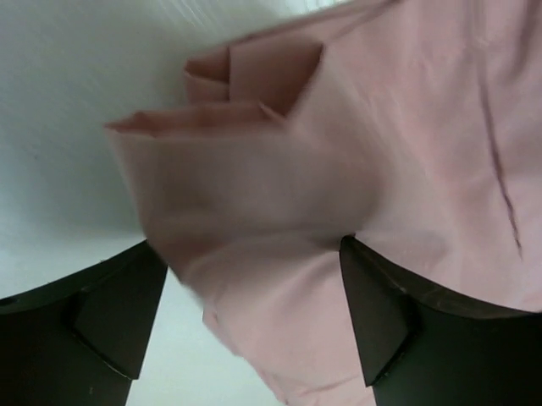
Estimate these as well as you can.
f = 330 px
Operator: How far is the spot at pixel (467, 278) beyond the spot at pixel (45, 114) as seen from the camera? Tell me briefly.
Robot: Looks like 71 mm.
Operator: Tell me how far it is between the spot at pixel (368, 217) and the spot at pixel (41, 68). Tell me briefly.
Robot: Straight line: 123 mm.
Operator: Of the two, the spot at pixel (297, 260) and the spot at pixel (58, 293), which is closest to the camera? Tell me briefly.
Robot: The spot at pixel (58, 293) is in front.
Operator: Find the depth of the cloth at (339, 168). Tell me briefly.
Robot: I'd estimate 119 mm.
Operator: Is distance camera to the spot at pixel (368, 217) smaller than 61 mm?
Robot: Nope.
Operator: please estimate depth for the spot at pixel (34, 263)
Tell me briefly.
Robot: It's 157 mm away.
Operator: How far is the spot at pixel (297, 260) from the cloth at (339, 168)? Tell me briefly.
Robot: About 50 mm, straight-line.
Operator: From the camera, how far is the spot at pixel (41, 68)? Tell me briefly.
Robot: The camera is 98 mm from the spot at pixel (41, 68).
